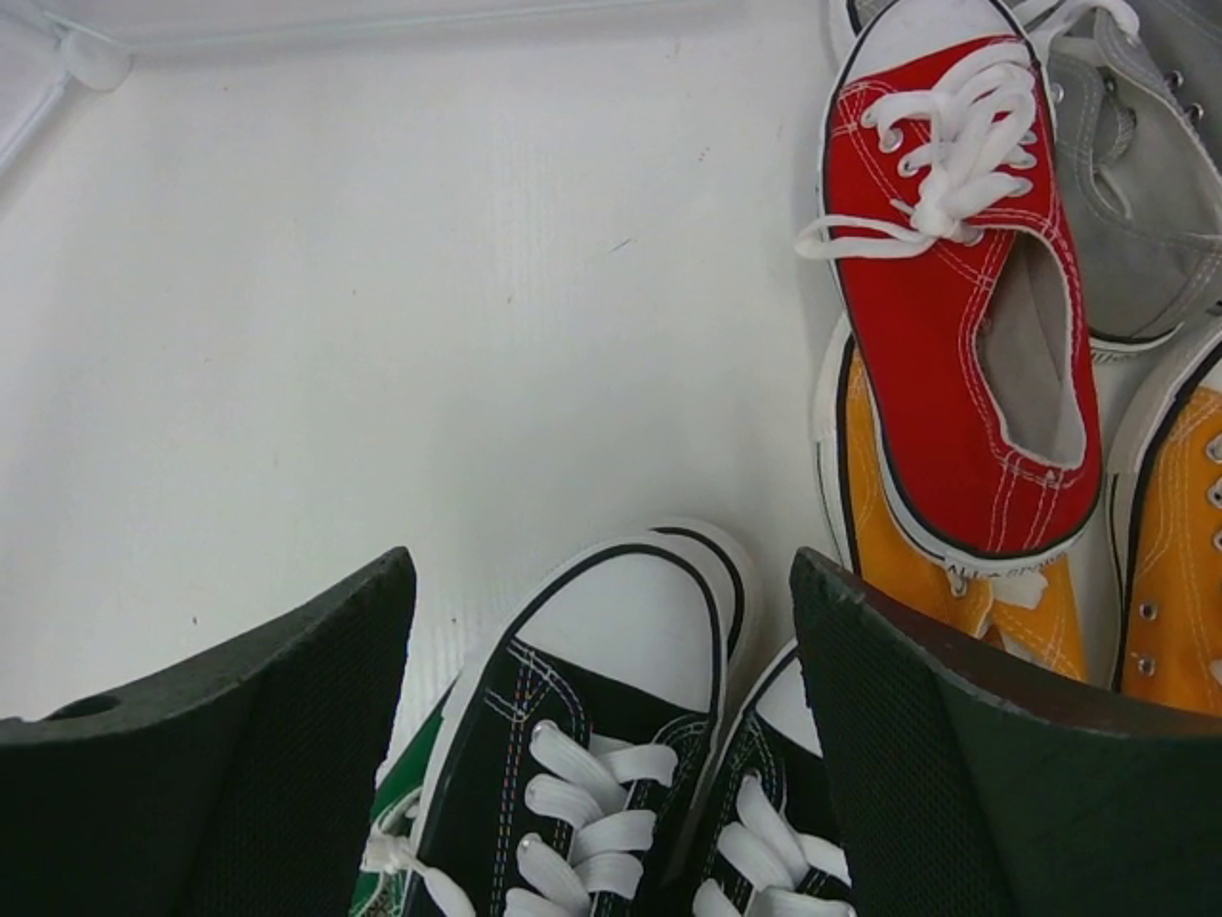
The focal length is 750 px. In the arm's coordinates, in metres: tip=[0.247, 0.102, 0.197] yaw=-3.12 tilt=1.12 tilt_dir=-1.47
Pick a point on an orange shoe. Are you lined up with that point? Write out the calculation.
Orange shoe: at (1028, 619)
Spot straight below the gripper: (657, 600)
Gap right in the picture ≈ 0.121 m
Gap up in the picture ≈ -0.009 m
Picture right, in the arm's axes = (cos(yaw), sin(yaw)) = (cos(-3.12), sin(-3.12)) = (-1.000, -0.022)
Picture up, in the arm's axes = (-sin(yaw), cos(yaw)) = (0.022, -1.000)
Move = gap right × picture right + gap up × picture up = 0.121 × (-1.000, -0.022) + (-0.009) × (0.022, -1.000) = (-0.121, 0.006) m
Target = tip + move = (0.247, 0.102) + (-0.121, 0.006) = (0.126, 0.108) m
Length of the move = √((-0.121)² + 0.006²) = 0.121 m
Lined up (within 0.02 m)? 0.121 ≥ 0.02, so no
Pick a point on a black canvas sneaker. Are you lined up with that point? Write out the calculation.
Black canvas sneaker: at (569, 736)
Spot straight below the gripper: (657, 600)
Gap right in the picture ≈ -0.027 m
Gap up in the picture ≈ -0.041 m
Picture right, in the arm's axes = (cos(yaw), sin(yaw)) = (cos(-3.12), sin(-3.12)) = (-1.000, -0.022)
Picture up, in the arm's axes = (-sin(yaw), cos(yaw)) = (0.022, -1.000)
Move = gap right × picture right + gap up × picture up = -0.027 × (-1.000, -0.022) + (-0.041) × (0.022, -1.000) = (0.026, 0.042) m
Target = tip + move = (0.247, 0.102) + (0.026, 0.042) = (0.273, 0.144) m
Length of the move = √(0.026² + 0.042²) = 0.049 m
Lined up (within 0.02 m)? 0.049 ≥ 0.02, so no
